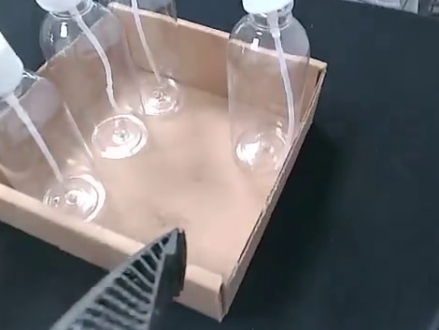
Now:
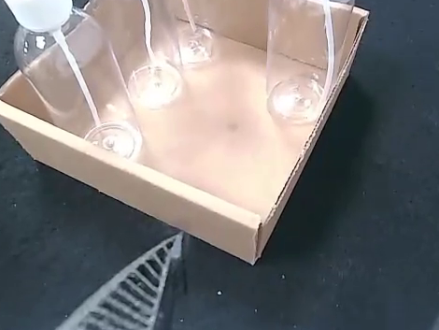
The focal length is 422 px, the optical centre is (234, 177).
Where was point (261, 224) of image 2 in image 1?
[223, 285]
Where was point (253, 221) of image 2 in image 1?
[215, 281]
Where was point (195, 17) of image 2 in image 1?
[160, 68]
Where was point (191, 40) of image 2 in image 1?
[156, 91]
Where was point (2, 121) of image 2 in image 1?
out of view
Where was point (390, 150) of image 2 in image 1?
[355, 196]
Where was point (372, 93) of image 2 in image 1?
[335, 139]
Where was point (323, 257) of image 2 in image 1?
[292, 310]
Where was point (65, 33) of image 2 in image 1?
[18, 96]
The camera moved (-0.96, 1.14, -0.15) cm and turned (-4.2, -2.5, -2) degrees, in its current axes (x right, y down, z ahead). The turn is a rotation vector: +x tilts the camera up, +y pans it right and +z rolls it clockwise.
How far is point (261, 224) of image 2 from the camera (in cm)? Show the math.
Same point in image 1: (223, 285)
Lens distortion: small
Corrected for the turn = (223, 285) rotated by (4.2, 2.5, 2) degrees = (238, 252)
Shift in y = 252 - 224 = 28 px
Pixels from centre = 252 - 177 = 75 px
Depth = (focal length * move down - pixels from centre * move ahead) / shift = (422 * 1.14 - 75 * (-0.15)) / 28 = (481.08 - (-11.25)) / 28 = 492.33 / 28 = 17.6 cm
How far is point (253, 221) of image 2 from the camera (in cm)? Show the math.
Same point in image 1: (215, 281)
Lens distortion: small
Corrected for the turn = (215, 281) rotated by (4.2, 2.5, 2) degrees = (231, 248)
Shift in y = 248 - 221 = 27 px
Pixels from centre = 248 - 177 = 71 px
Depth = (focal length * move down - pixels from centre * move ahead) / shift = (422 * 1.14 - 71 * (-0.15)) / 27 = (481.08 - (-10.65)) / 27 = 491.73 / 27 = 18.2 cm
